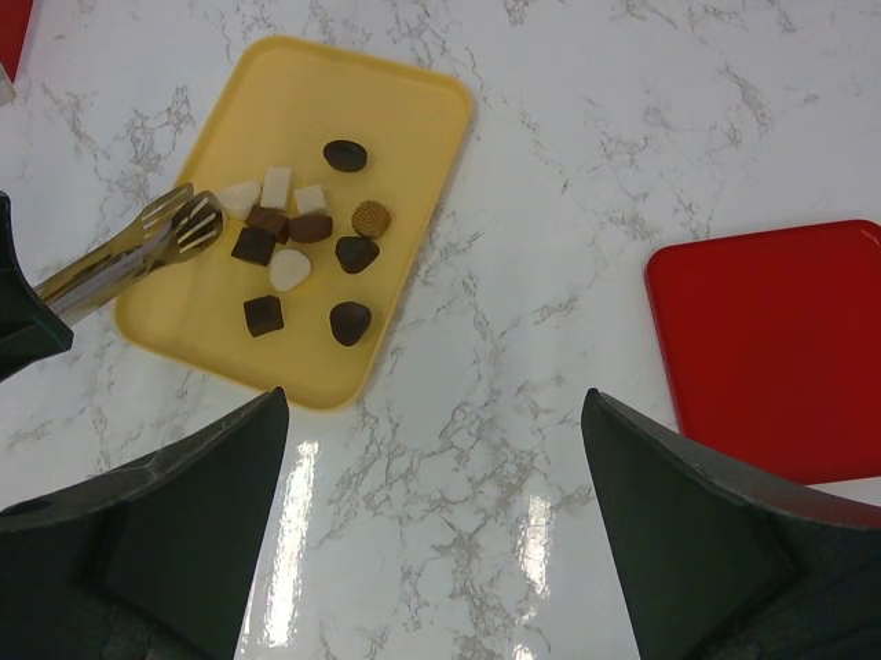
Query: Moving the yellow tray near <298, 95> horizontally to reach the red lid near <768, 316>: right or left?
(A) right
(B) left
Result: A
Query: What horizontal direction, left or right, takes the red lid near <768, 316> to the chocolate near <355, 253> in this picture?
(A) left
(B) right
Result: A
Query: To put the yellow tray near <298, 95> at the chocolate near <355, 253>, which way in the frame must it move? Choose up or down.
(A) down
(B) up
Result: A
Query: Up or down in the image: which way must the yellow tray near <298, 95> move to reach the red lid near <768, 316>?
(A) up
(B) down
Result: B
